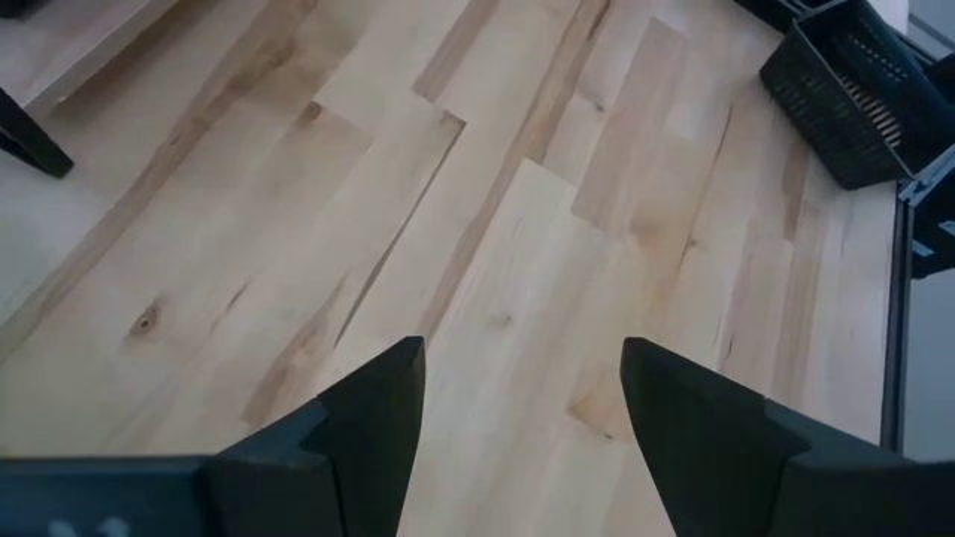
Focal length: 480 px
fingertips → the black basket at pixel column 811, row 75: 0.423 metres.
